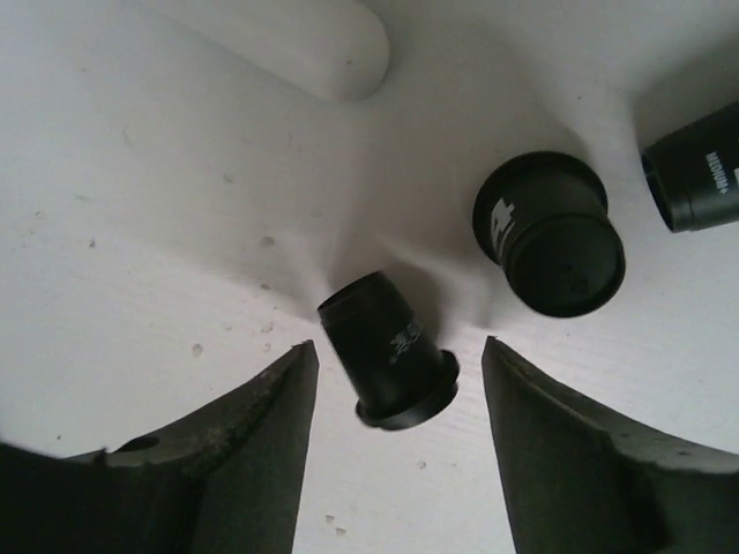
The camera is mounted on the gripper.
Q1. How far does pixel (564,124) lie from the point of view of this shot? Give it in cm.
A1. 12.4 centimetres

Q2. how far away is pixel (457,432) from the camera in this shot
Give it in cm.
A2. 17.6 centimetres

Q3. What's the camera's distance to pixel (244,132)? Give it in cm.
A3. 13.4 centimetres

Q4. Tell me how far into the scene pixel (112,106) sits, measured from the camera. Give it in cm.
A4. 13.4 centimetres

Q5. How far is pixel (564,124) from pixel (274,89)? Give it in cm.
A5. 8.1 centimetres

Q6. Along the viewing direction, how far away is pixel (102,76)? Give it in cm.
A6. 13.1 centimetres

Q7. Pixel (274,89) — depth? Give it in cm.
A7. 12.8 centimetres

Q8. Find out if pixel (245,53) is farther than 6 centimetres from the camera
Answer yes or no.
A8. yes

